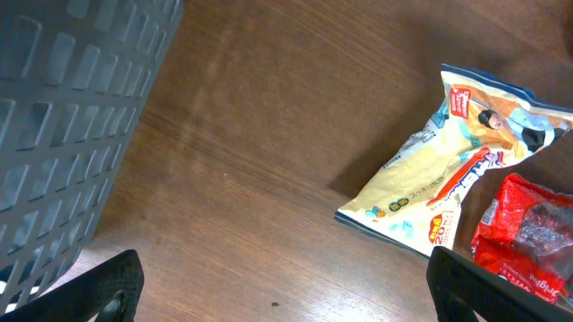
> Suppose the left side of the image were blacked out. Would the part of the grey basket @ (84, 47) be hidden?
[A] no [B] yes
B
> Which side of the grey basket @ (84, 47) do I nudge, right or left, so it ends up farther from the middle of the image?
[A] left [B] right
B
